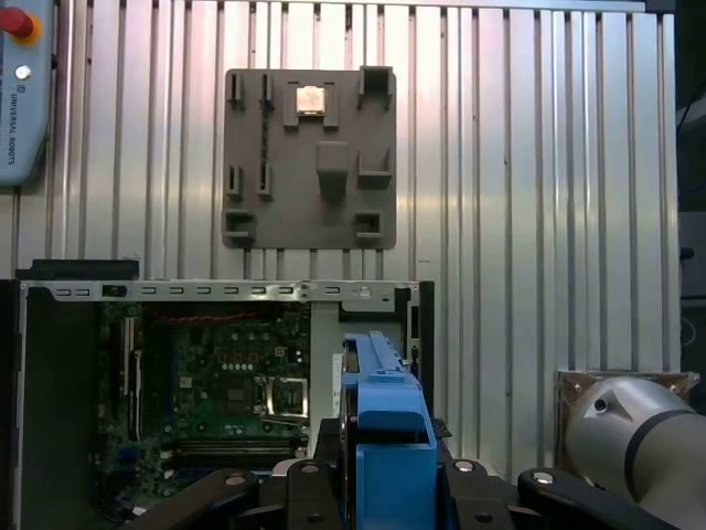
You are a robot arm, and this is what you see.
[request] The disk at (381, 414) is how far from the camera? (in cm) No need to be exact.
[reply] About 12 cm.
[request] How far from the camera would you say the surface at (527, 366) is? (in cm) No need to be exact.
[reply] About 53 cm.
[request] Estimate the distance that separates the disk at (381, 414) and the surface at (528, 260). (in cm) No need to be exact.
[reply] About 47 cm.
